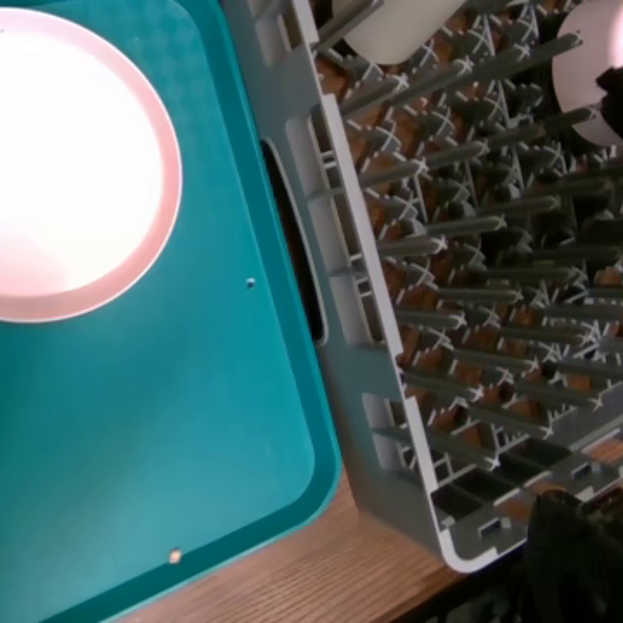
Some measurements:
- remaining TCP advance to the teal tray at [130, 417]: 24.5 cm
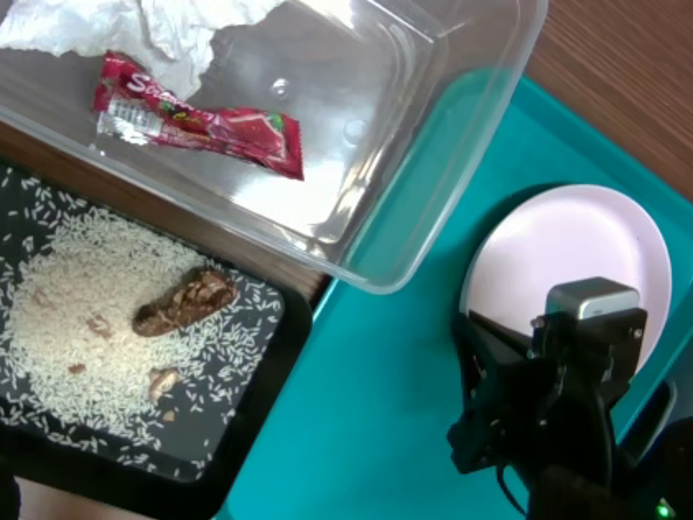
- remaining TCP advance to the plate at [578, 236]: 32.2 cm
